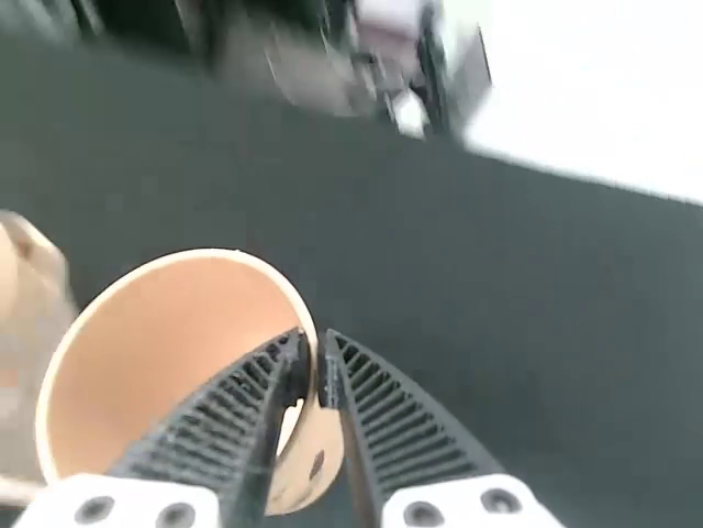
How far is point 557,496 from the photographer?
13.83 inches

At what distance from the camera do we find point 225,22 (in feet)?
4.830

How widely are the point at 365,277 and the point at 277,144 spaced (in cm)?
15.3

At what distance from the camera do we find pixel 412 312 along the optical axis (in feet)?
1.319

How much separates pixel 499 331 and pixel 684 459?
172mm

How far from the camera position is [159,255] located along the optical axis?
0.373m

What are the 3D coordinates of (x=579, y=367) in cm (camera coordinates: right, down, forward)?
(18.0, 8.6, 41.3)

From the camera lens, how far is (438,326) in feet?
1.318

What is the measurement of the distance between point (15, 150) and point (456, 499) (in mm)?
440

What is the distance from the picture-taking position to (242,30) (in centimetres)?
151.3

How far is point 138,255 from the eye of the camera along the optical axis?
369 mm

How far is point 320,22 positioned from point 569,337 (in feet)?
4.420

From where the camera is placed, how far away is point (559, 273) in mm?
461

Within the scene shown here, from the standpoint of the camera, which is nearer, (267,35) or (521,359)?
(521,359)

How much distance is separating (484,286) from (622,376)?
0.442 feet

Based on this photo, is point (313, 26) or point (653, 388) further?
point (313, 26)

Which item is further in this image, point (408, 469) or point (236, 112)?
point (236, 112)

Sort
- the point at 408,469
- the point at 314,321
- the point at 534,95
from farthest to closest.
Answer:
the point at 534,95
the point at 314,321
the point at 408,469

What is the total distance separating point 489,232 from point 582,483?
220mm

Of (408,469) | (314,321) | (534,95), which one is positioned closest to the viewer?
(408,469)

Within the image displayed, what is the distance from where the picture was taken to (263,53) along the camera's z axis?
150.5cm

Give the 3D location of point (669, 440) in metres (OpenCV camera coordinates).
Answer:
(0.245, 0.140, 0.396)

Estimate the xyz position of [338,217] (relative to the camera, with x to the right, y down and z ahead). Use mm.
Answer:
(-21, -41, 433)
